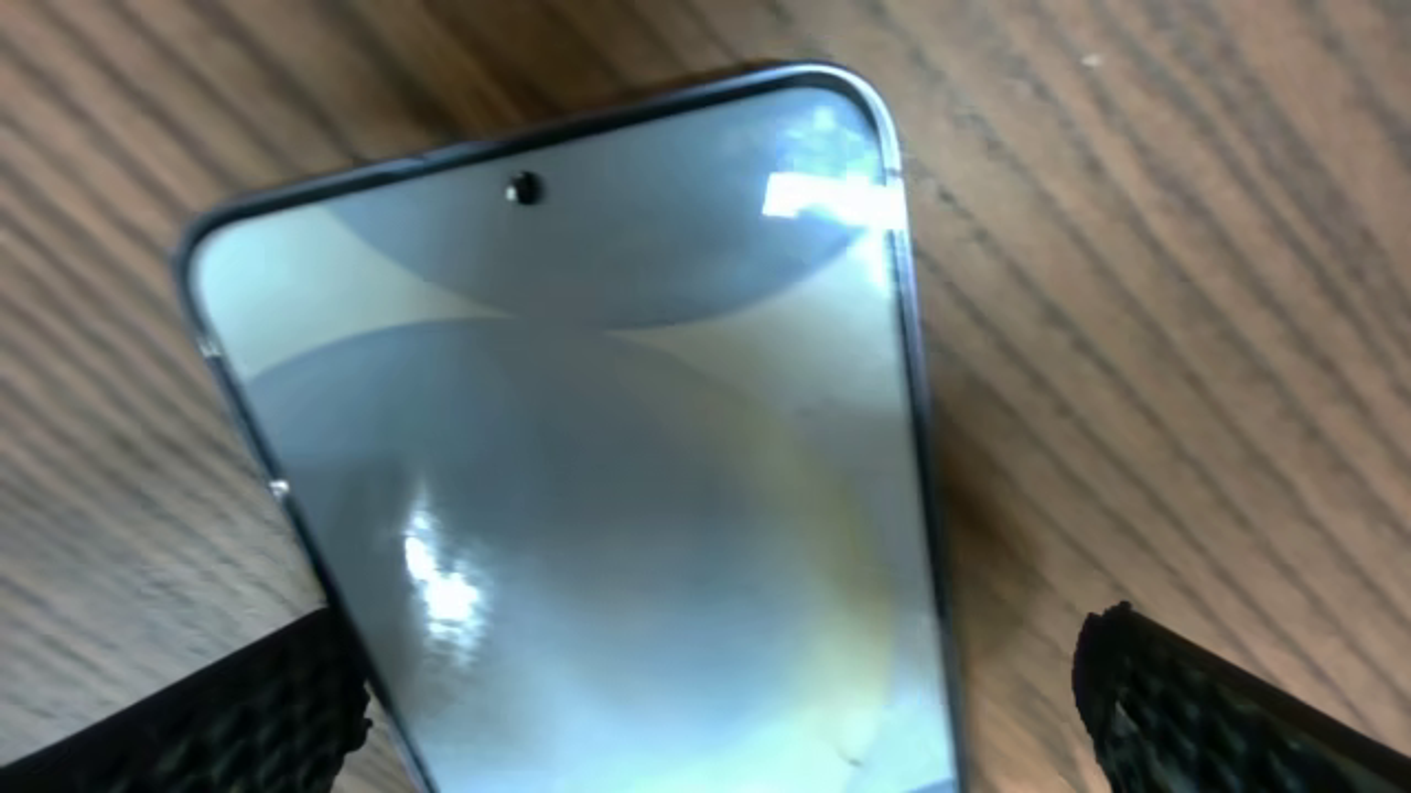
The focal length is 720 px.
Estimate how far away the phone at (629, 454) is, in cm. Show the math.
Actual span: about 8.3 cm
Opposite edges: (273, 494), (924, 421)
Span in the image = sqrt((924 - 273)^2 + (494 - 421)^2) = 655 px
Distance = focal length * actual span / span in the image = 720 * 8.3 / 655 = 9.1 cm
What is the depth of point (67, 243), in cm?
7.6
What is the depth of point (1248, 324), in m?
0.097
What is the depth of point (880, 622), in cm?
10.5
